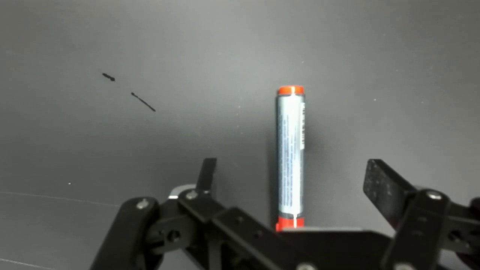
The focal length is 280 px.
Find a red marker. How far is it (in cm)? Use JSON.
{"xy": [290, 153], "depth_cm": 20.1}
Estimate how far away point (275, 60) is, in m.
0.208
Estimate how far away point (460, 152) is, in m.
0.212
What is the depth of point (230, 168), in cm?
21.3
